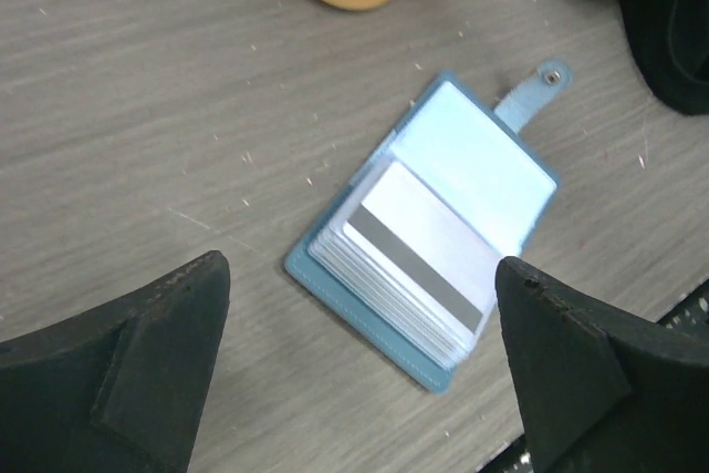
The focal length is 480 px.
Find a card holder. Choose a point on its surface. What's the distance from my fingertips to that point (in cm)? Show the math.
Where the fingertips would meet: at (361, 267), depth: about 14.9 cm
Card holder: at (452, 173), depth: about 27.2 cm
Forward = object depth - fingertip depth = 27.2 - 14.9 = 12.3 cm
Right of the fingertips: about 5.0 cm
Down from the fingertips: about -3.9 cm
Straight-line distance = sqrt(forward^2 + right^2 + down^2) = sqrt(12.3^2 + 5.0^2 + (-3.9)^2) = 13.8 cm
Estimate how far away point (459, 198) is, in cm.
26.9
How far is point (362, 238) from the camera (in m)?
0.227
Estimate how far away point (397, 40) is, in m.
0.291
